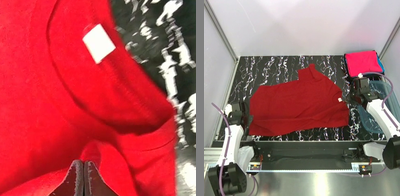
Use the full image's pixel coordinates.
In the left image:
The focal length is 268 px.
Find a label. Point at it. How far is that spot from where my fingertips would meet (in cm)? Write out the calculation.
Where the fingertips would meet: pixel (83, 168), depth ≈ 14.9 cm
Label: pixel (99, 42), depth ≈ 24.0 cm
Ahead = object depth − fingertip depth = 24.0 − 14.9 = 9.1 cm
Right of the fingertips ≈ 1.3 cm
Down from the fingertips ≈ -10.1 cm
Distance = √(ahead² + right² + down²) = √(9.1² + 1.3² + (-10.1)²) = 13.7 cm
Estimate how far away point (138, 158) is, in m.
0.251
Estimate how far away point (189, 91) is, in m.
0.231
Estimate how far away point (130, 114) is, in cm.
24.6
